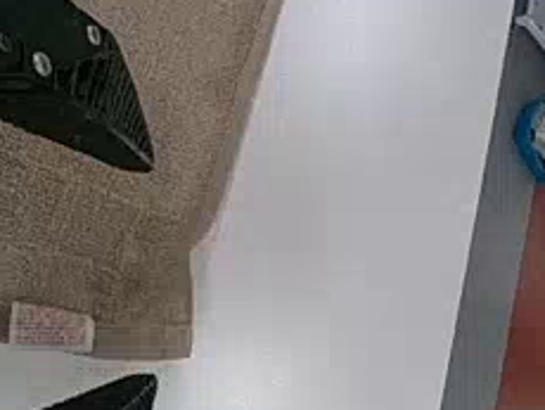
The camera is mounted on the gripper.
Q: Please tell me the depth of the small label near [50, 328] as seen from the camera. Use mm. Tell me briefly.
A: Relative to the camera, the small label near [50, 328] sits at a depth of 201 mm.
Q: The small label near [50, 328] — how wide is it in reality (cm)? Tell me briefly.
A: Width-wise, the small label near [50, 328] comes in at 1.6 cm.
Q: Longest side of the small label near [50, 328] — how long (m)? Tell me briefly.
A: The length of the small label near [50, 328] is about 0.032 m.
